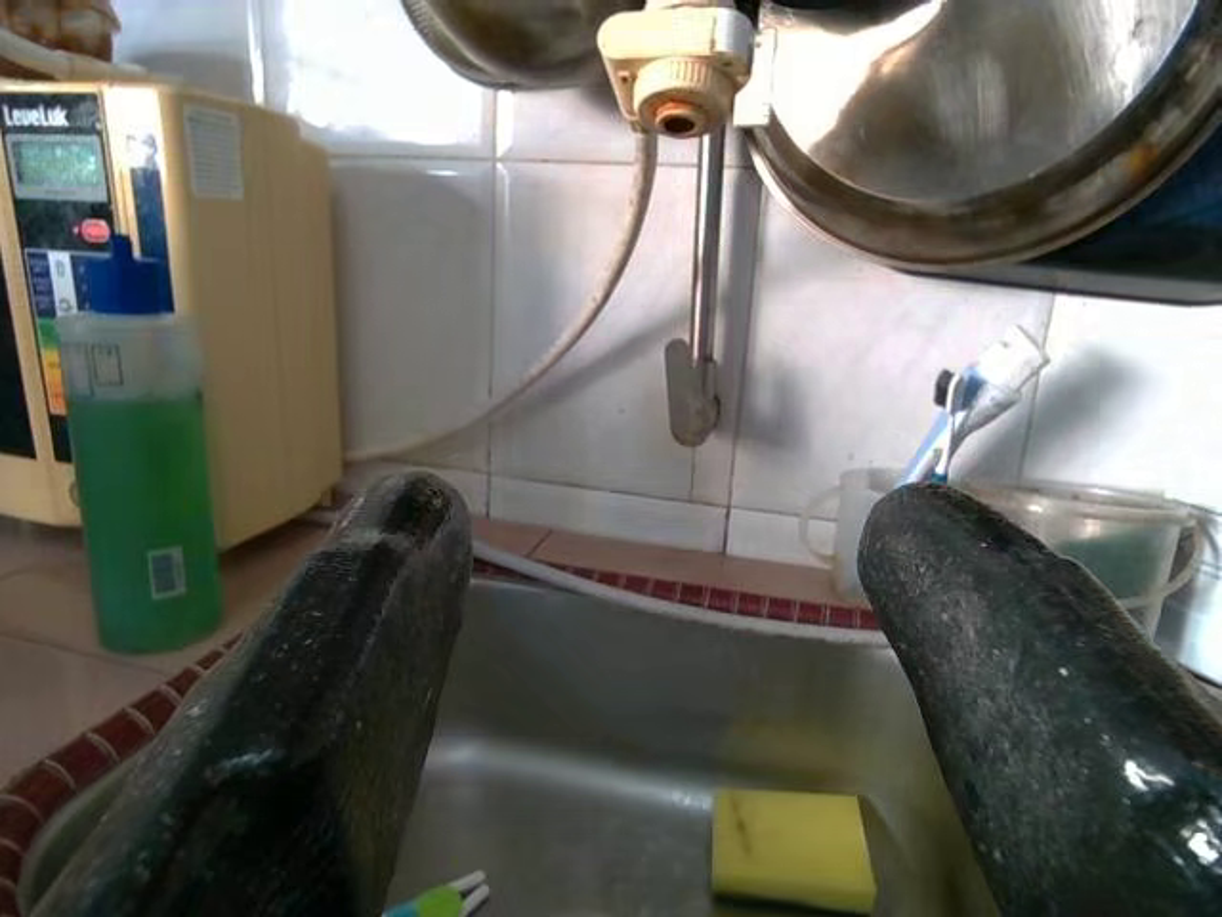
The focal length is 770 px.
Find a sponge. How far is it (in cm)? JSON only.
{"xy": [791, 853], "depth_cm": 46.0}
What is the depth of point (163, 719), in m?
0.36
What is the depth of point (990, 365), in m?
0.43
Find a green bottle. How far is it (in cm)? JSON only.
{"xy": [134, 459], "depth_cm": 37.4}
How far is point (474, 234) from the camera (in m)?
0.57
